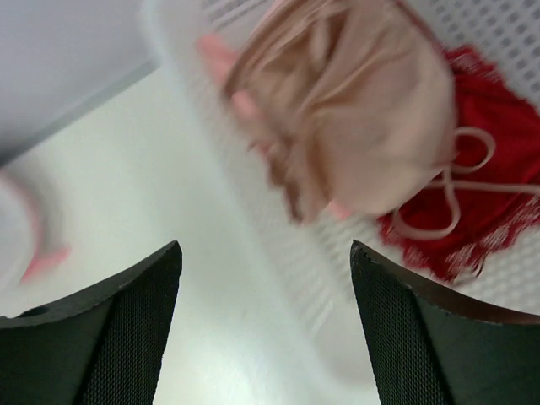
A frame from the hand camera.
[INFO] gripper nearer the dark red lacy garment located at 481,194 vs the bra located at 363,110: the bra
